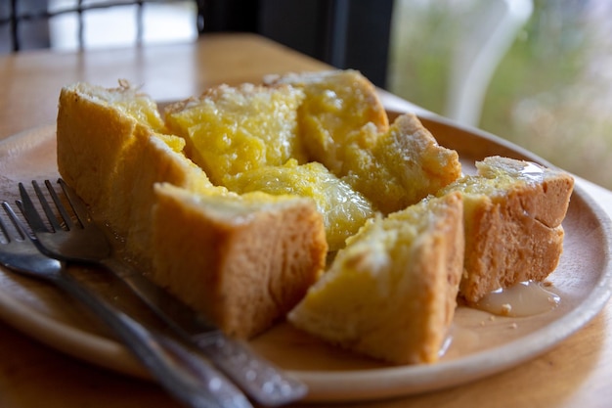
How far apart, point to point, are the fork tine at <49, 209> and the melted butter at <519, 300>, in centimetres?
Around 18.0 cm.

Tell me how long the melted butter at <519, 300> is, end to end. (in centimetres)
Around 3.1 cm.

